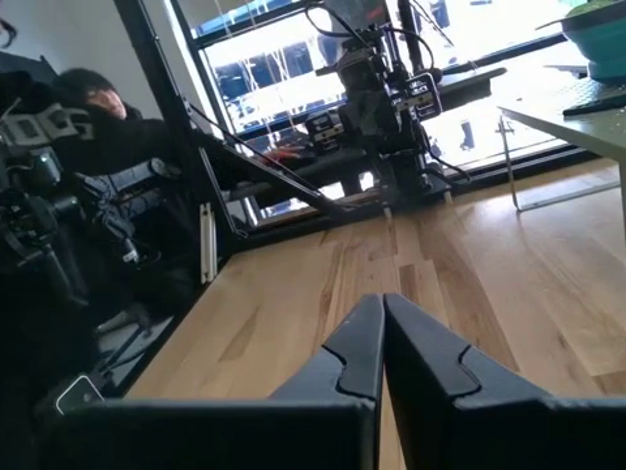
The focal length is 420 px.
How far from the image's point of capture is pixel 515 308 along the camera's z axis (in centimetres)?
38.1

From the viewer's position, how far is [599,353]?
298mm

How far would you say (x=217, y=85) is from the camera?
3.643 m

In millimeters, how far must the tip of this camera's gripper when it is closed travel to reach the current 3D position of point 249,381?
345

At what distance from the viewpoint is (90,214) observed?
2.762 feet

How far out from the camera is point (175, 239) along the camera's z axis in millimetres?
940

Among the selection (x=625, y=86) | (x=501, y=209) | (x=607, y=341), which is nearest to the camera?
(x=607, y=341)

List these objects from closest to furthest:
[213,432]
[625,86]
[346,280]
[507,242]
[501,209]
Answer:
[213,432]
[625,86]
[507,242]
[346,280]
[501,209]

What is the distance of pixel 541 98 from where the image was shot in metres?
0.470

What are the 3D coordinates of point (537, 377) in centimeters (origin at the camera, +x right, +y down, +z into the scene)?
(16.6, 10.5, 29.8)

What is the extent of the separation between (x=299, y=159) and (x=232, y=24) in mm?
2950

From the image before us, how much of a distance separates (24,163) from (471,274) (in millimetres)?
741

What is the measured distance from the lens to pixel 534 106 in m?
0.449

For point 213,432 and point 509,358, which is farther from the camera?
point 509,358

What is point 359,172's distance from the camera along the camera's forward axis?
1.052 metres

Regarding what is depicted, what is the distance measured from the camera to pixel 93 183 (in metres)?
0.853

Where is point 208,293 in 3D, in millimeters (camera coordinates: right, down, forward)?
(-161, 90, 673)

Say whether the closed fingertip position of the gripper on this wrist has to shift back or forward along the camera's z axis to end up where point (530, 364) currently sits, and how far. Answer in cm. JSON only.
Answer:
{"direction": "forward", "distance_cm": 20.5}

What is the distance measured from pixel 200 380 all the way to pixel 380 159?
1.553 feet

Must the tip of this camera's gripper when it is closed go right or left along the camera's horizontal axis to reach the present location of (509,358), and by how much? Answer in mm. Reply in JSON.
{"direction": "right", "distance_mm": 138}

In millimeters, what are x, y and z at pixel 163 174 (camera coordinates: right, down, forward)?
(-352, -145, 1037)

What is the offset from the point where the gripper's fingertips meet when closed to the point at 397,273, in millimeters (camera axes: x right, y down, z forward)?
(87, 30, 418)

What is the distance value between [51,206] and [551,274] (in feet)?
2.474

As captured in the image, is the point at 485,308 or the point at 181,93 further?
the point at 181,93

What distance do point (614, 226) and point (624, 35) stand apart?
0.666ft

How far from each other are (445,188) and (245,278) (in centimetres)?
36.3

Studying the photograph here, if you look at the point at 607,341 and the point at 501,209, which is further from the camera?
the point at 501,209
